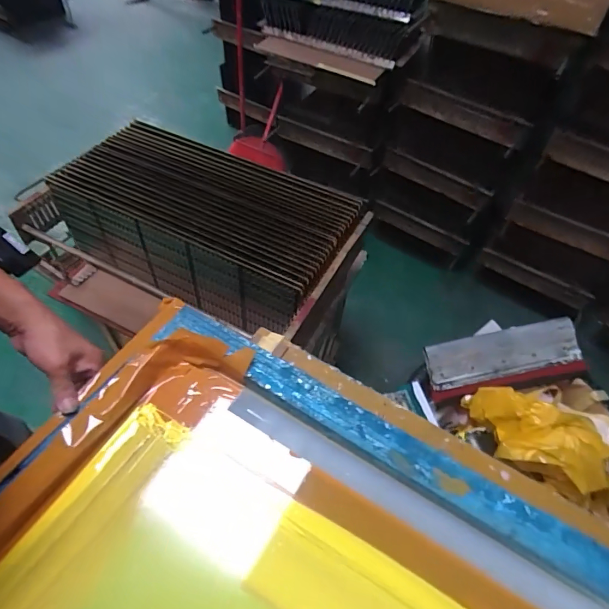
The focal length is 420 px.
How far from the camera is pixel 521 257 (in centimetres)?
155.9

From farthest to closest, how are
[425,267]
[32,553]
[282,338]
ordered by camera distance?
[425,267] → [282,338] → [32,553]

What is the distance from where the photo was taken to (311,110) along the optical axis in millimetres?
1581

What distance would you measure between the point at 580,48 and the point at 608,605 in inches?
43.65

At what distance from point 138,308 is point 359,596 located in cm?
81.1

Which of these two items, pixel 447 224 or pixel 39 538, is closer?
pixel 39 538

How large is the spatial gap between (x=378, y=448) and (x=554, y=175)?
1.200 meters

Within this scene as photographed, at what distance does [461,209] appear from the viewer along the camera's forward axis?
1.546 metres

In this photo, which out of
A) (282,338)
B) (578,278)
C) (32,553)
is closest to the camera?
(32,553)

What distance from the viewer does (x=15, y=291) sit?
18.33 inches

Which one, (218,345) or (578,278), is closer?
(218,345)

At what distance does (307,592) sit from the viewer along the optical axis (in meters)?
0.409

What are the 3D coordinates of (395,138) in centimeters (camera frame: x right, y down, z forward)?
(31.6, -57.7, 144.8)

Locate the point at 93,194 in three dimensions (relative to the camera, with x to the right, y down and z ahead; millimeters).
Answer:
(-436, -228, 863)

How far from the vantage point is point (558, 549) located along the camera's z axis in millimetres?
411

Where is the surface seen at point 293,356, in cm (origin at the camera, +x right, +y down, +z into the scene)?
(-1.5, 7.1, 57.0)

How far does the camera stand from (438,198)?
1.561 m

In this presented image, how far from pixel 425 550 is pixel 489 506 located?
0.080 m

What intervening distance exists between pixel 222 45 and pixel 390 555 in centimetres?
229.3

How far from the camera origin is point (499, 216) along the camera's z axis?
1467mm

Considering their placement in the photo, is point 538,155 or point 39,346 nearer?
point 39,346

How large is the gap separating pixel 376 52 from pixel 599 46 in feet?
2.196

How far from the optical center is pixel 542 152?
1.246 m
